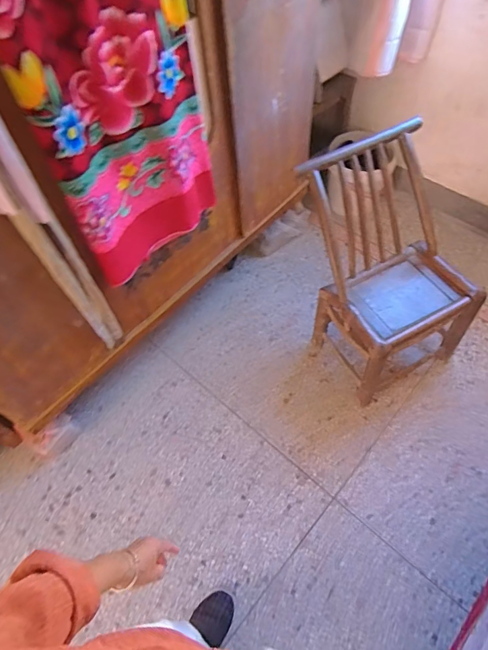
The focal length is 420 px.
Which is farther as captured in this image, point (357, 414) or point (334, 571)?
point (357, 414)

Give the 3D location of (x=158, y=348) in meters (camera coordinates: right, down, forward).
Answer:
(-0.314, 0.086, 1.531)

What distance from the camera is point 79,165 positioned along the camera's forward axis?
0.83 m

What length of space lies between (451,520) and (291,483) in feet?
1.52

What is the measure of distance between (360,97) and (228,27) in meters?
0.95

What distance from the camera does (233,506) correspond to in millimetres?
1248

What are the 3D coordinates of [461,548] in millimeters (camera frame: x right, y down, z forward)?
(601, 619, 1154)

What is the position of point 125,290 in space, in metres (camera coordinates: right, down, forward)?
(-0.343, -0.100, 1.207)

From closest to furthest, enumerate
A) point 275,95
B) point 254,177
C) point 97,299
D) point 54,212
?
point 54,212
point 97,299
point 275,95
point 254,177

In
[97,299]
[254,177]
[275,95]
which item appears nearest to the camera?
[97,299]

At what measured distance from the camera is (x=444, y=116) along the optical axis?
1.59 m

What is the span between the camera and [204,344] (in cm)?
154.4

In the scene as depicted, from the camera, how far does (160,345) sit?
1536mm

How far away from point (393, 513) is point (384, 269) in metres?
0.74

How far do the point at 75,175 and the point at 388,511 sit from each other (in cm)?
119.5

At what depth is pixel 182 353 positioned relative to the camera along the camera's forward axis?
1522mm

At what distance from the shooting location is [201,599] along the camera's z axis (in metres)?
1.12

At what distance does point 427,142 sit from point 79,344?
150.3 cm

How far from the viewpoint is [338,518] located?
121.0 cm

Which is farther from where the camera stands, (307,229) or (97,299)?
(307,229)

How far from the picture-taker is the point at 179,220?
116.9 cm

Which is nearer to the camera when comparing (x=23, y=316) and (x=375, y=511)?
(x=23, y=316)

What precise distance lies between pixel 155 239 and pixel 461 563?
121.3cm
